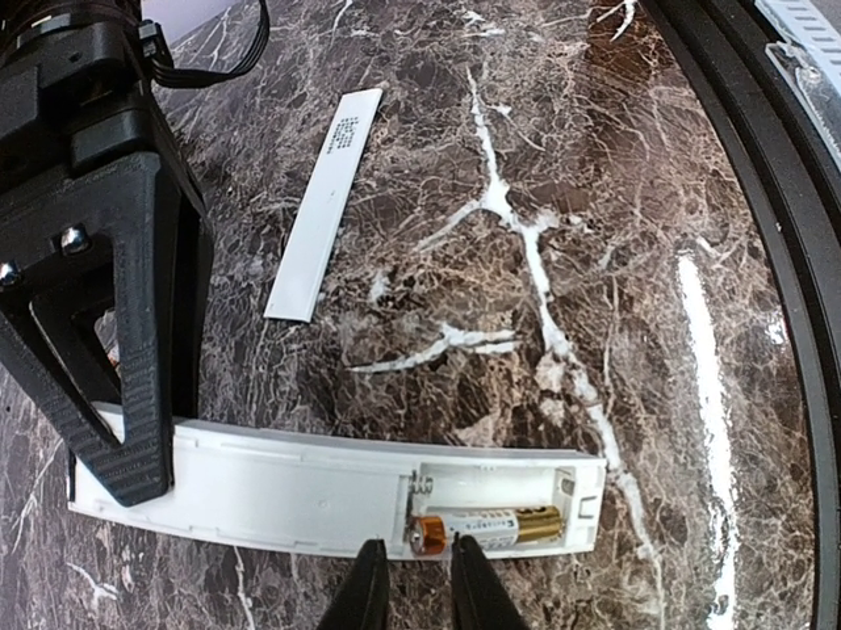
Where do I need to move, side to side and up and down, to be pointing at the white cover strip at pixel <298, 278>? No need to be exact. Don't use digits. Fifty-eight millimetres to the left, fifteen millimetres up
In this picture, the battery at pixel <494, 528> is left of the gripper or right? Right
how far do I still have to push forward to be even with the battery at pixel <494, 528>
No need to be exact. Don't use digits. Fourteen millimetres
